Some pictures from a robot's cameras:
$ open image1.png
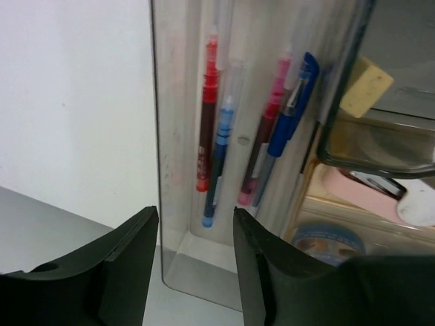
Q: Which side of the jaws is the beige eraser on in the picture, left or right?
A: right
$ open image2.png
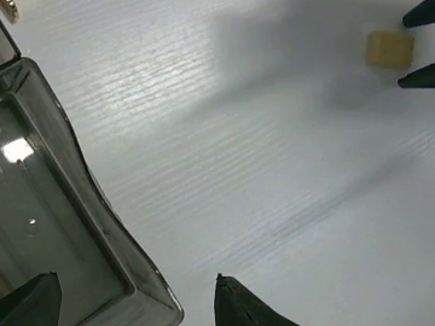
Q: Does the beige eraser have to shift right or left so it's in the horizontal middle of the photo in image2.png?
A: left
